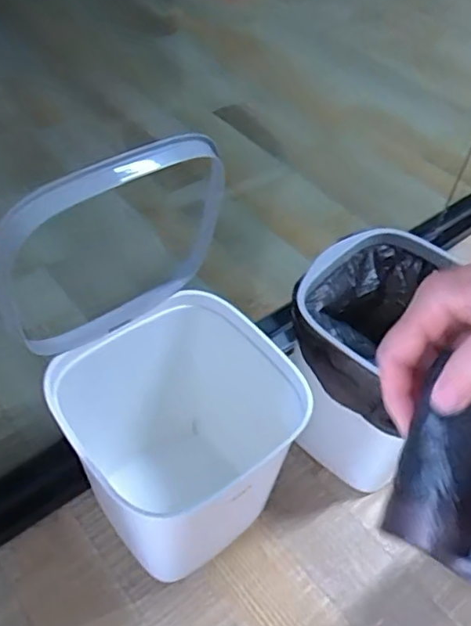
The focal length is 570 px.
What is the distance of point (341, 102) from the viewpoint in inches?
68.87

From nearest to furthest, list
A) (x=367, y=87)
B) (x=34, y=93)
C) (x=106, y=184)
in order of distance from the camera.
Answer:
(x=106, y=184), (x=34, y=93), (x=367, y=87)

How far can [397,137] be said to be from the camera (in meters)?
1.794

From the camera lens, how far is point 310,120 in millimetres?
1685

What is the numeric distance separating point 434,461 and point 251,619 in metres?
0.490

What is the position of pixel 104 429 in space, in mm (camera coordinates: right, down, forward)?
(-182, 163, 793)

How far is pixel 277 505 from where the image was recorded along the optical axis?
2.555 ft

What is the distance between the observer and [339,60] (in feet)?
6.009

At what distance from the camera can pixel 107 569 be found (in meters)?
0.706

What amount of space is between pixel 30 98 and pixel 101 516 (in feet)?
4.022

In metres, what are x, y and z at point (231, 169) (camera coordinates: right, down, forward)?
(-0.011, -0.396, 1.583)

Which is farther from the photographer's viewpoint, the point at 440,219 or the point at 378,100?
the point at 378,100

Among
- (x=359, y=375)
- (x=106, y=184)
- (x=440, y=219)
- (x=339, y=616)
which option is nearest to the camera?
(x=106, y=184)

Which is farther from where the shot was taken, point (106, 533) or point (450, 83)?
point (450, 83)

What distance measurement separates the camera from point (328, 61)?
1.821 metres

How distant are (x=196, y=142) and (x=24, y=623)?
58.0 centimetres

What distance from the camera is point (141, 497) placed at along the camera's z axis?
2.634ft

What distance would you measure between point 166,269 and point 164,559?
0.614 m

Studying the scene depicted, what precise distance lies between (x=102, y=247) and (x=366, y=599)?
2.490 feet

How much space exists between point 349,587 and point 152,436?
1.097 ft

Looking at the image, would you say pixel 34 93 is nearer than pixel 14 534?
No

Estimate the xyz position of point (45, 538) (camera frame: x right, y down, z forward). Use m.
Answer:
(-0.243, 0.289, 0.725)

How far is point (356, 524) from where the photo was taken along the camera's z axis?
77.6cm
